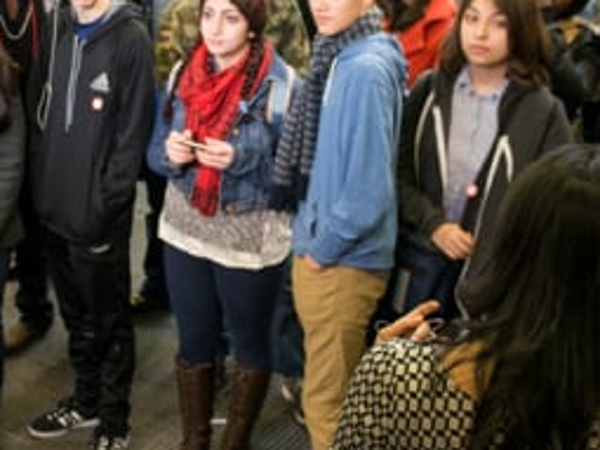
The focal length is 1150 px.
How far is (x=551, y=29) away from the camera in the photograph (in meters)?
3.68

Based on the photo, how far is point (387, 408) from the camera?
1427 mm

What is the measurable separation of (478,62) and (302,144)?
43 centimetres

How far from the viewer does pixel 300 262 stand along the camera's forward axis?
2.73 m

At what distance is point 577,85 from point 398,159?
894 millimetres

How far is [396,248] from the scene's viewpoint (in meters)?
2.84

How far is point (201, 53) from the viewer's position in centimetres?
281

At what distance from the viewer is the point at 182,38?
3192 mm

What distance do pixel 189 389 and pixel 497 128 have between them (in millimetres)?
1044

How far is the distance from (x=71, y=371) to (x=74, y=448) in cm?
44

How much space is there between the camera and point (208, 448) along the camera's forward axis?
3163 millimetres

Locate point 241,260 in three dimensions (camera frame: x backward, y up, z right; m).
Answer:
(-2.81, -0.09, -0.15)

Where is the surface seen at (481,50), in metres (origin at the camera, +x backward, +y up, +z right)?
(-2.62, 0.38, 0.38)

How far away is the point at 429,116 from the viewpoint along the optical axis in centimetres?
278

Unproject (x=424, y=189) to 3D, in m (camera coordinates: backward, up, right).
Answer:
(-2.81, 0.08, 0.28)

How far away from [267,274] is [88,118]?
0.59 meters

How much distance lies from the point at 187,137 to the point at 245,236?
28cm

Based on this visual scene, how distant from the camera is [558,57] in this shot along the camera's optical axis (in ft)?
11.6
